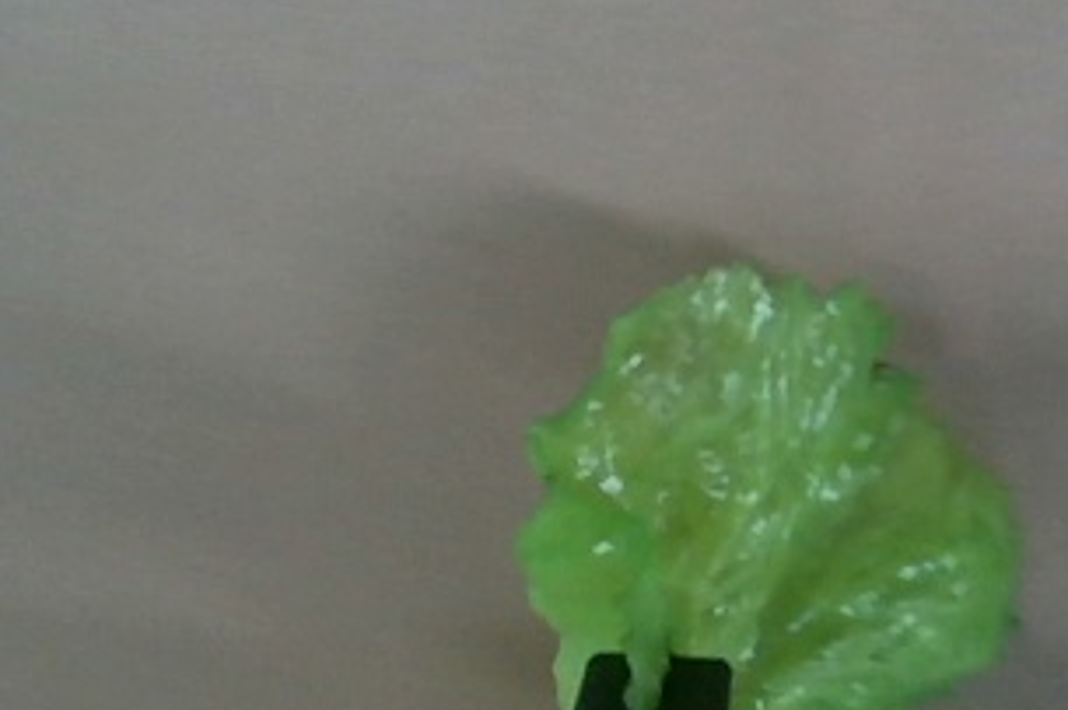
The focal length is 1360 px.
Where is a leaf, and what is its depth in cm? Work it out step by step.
Position in the image: (779, 536)
Opposite edges: (550, 417), (997, 657)
Size in pixels = √((997 − 550)² + (657 − 417)²) = 507 px
Actual size ≈ 7.5 cm
Distance = focal length × actual size ÷ size in pixels = 1360 × 7.5 ÷ 507 = 20.1 cm
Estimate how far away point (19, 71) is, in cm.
20.4
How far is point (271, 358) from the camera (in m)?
0.21
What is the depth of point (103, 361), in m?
0.21
